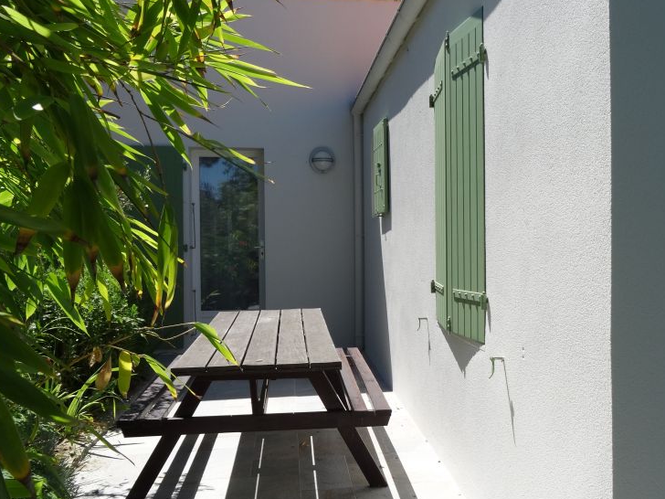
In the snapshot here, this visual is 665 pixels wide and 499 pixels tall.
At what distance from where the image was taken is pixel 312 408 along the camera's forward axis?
4.72 metres

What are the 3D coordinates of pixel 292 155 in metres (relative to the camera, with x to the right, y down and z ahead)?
(-0.43, -1.02, 6.98)

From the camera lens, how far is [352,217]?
7.03m

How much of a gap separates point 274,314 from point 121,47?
3585 millimetres

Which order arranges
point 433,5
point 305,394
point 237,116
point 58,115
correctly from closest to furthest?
point 58,115 < point 433,5 < point 305,394 < point 237,116

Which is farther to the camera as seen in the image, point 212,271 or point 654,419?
point 212,271

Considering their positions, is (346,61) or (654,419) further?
(346,61)

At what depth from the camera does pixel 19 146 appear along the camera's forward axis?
1312 mm

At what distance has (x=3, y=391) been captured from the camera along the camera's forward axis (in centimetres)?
80

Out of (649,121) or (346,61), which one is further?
(346,61)

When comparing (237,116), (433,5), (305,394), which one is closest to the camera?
(433,5)

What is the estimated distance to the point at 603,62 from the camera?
170cm

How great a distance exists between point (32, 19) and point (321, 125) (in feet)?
19.9

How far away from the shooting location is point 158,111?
1376 millimetres

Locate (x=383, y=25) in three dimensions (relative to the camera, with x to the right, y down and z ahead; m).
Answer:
(0.56, -2.50, 7.10)

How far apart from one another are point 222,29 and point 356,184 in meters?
5.30

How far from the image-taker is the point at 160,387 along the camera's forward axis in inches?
145

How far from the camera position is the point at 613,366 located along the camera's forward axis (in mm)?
1691

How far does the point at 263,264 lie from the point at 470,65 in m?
4.52

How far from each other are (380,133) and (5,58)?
167 inches

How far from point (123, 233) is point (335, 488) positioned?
2350 millimetres

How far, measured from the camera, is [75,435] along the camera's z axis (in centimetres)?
346

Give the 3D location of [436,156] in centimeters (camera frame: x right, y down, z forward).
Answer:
(56, -50, 348)
